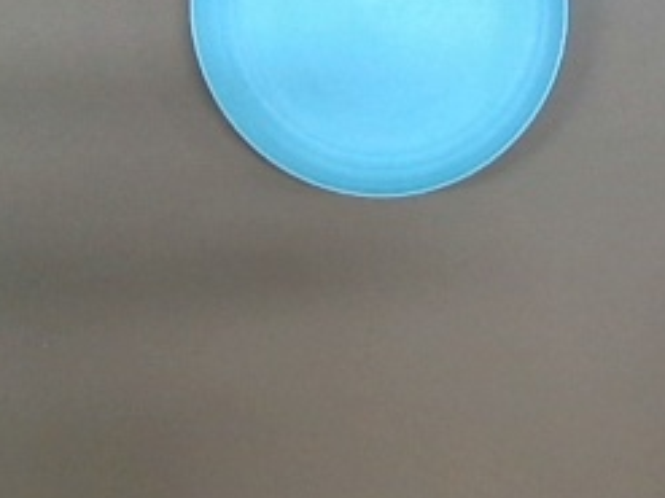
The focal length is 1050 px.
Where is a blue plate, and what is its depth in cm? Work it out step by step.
Pixel: (380, 4)
Edge pixels: (189, 8), (569, 8)
Span in pixels = 569 - 189 = 380 px
Actual span: about 20.2 cm
Distance = focal length * actual span / span in pixels = 1050 * 20.2 / 380 = 55.8 cm
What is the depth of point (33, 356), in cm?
61.2
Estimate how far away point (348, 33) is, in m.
0.57
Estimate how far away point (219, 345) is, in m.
0.61
